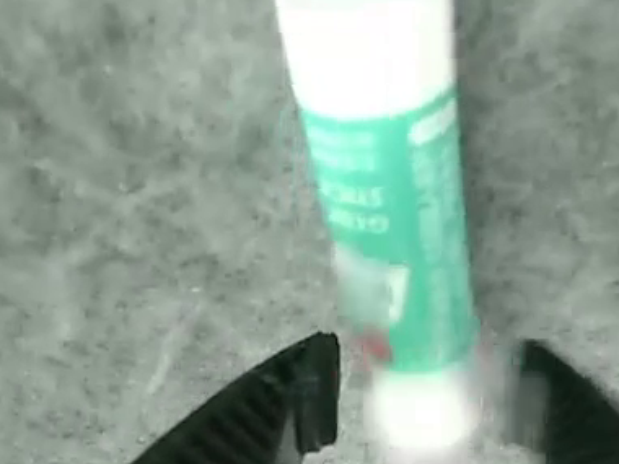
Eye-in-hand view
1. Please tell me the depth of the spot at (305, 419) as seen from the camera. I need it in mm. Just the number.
114
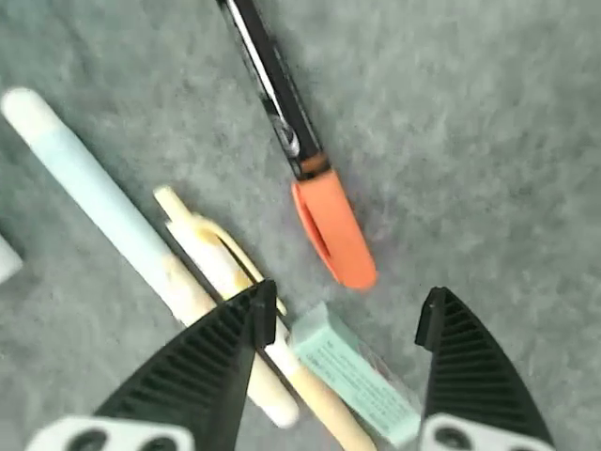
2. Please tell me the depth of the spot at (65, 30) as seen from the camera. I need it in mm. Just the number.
117
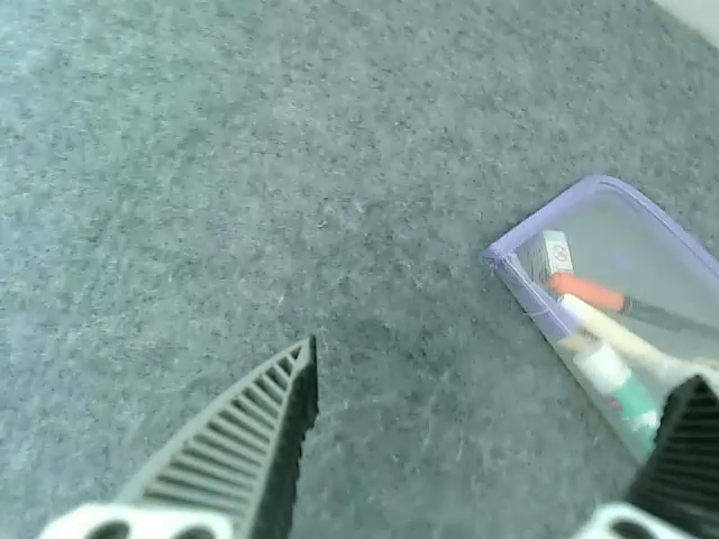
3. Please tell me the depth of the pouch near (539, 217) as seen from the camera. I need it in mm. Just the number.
319
